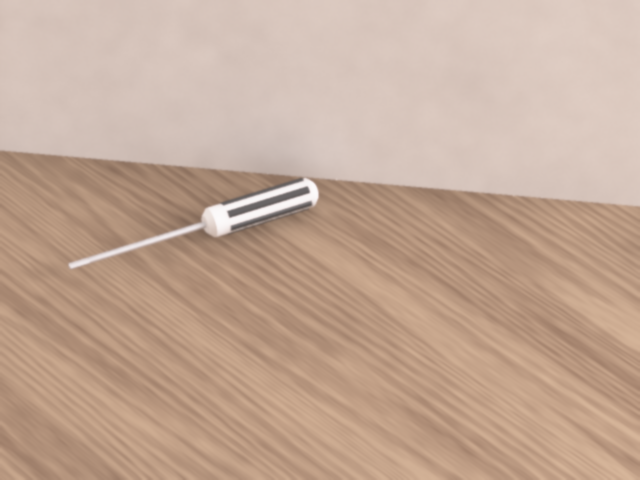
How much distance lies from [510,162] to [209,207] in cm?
14.9

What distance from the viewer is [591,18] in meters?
1.24

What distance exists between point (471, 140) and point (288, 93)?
0.302 ft

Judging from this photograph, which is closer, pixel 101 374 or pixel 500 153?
pixel 101 374

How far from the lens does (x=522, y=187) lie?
130.6 centimetres

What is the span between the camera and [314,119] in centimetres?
129.7

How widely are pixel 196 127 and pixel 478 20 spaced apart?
0.517ft

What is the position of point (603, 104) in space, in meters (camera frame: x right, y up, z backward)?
(0.136, 0.065, -1.267)

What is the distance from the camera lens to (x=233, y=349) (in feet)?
4.01

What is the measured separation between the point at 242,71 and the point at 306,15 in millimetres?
48

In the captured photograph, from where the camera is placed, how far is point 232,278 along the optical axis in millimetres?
1260

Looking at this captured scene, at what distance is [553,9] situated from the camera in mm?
1236

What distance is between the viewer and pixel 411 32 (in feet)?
4.12

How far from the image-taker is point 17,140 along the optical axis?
133.1 centimetres

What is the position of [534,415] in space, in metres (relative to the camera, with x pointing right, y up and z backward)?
(0.096, -0.079, -1.188)

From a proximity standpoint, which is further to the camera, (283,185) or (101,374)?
(283,185)
